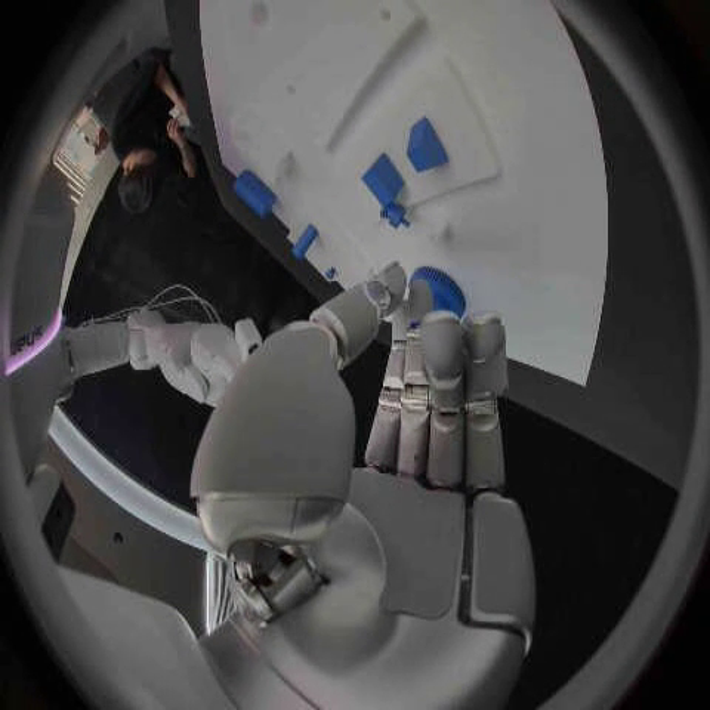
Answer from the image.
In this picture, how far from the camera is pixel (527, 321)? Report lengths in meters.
0.129m.

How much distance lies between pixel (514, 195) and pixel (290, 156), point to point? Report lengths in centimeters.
19.3cm.

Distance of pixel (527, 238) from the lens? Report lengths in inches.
3.3in.

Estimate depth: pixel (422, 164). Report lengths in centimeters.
7.5cm.

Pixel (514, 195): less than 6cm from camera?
No.

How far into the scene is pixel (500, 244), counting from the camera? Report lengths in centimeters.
10.2cm.

